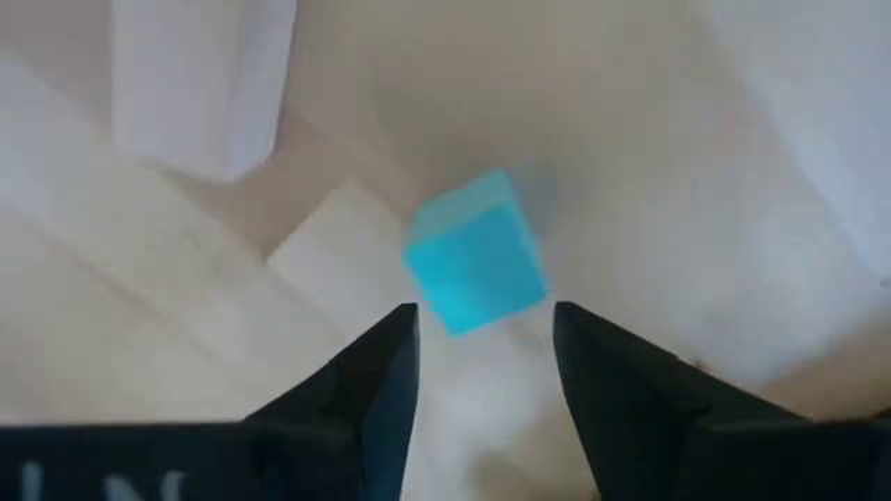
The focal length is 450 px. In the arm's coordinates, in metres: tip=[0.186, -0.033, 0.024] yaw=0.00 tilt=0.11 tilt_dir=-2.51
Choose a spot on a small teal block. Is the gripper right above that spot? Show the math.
Small teal block: pixel (478, 272)
Where the gripper would land: (488, 321)
Gap right in the image ≈ -0.003 m
Gap up in the image ≈ 0.012 m
Image right, in the arm's axes = (cos(yaw), sin(yaw)) = (cos(0.00), sin(0.00)) = (1.000, 0.000)
Image up, in the arm's axes = (-sin(yaw), cos(yaw)) = (0.000, 1.000)
Move = gap right × image right + gap up × image up = -0.003 × (1.000, 0.000) + 0.012 × (0.000, 1.000) = (-0.003, 0.012) m
New position = tip + move = (0.186, -0.033) + (-0.003, 0.012) = (0.183, -0.021) m
Length of the move = √((-0.003)² + 0.012²) = 0.012 m
Lined up (within 0.02 m)? 0.012 < 0.02, so yes
